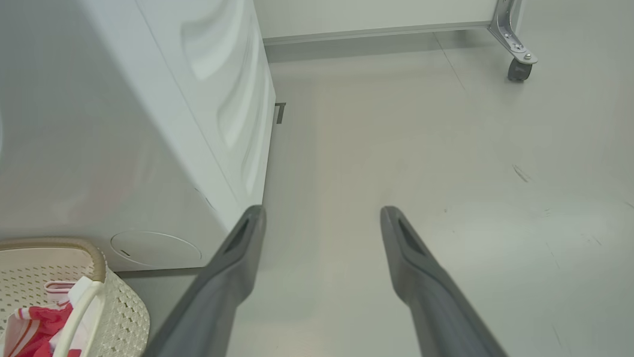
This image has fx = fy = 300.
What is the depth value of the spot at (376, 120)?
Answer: The photo places the spot at (376, 120) at a depth of 63.9 cm.
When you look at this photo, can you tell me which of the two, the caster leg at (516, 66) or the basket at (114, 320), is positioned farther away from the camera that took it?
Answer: Depth comparison of the caster leg at (516, 66) and the basket at (114, 320): the farther is the caster leg.
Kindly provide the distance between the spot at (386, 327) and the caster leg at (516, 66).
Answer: The caster leg at (516, 66) lies at a distance from the spot at (386, 327) of about 63.9 cm.
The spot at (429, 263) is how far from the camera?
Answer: Measured from the camera, the spot at (429, 263) is 8.4 cm away.
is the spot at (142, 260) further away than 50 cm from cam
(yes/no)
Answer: No.
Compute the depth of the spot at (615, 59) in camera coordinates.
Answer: As far as I can tell, the spot at (615, 59) is 71.4 cm from the camera.
